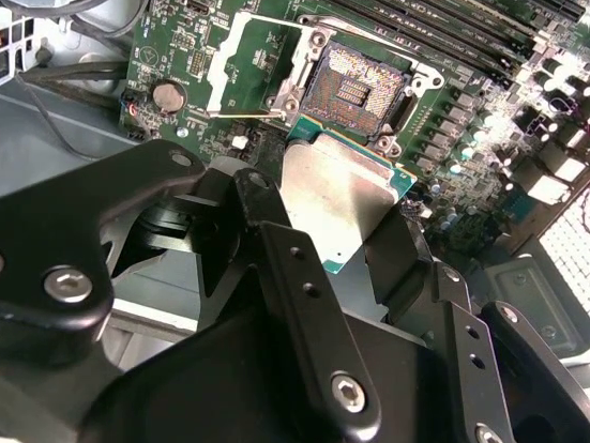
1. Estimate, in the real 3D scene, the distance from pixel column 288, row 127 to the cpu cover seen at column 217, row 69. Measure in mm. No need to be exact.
61mm
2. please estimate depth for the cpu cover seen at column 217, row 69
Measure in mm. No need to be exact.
275mm
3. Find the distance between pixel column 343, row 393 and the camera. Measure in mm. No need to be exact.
65mm
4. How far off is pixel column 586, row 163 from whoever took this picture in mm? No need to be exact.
276mm
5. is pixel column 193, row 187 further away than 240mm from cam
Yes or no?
no
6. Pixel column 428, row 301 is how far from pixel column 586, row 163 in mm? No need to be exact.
239mm
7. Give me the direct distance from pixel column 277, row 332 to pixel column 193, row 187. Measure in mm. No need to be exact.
49mm
